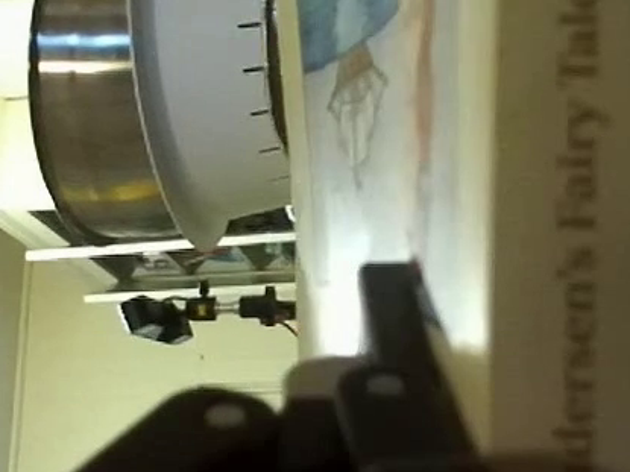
(1) What's the distance to the book at (588, 81) from the camera position? Answer in cm. Just the number.
Solution: 11.2
(2) What's the as-the-crow-flies distance from the book at (588, 81) to the spot at pixel (47, 384)? Answer in cm. Just the number.
Solution: 369.4
(3) How far away does the spot at pixel (146, 3) sit from the point where this was shot? Answer in cm. Just the number.
Solution: 70.8
(4) What's the depth of the spot at pixel (270, 188) in this frame? Answer in cm. Just the number.
Solution: 78.1
(5) Depth-wise, which is further back, the spot at pixel (624, 211) or the spot at pixel (47, 384)?
Solution: spot at pixel (47, 384)
(6) Work out how far the spot at pixel (122, 169) is from the camera's viewpoint. Answer in cm. Just the number.
Solution: 75.0
(7) which is nearer, the spot at pixel (155, 128) or the spot at pixel (6, 365)
Solution: spot at pixel (155, 128)
(8) Find the distance between the spot at pixel (146, 3) and the spot at pixel (624, 211). Answer in cm. Just the number.
Solution: 62.8
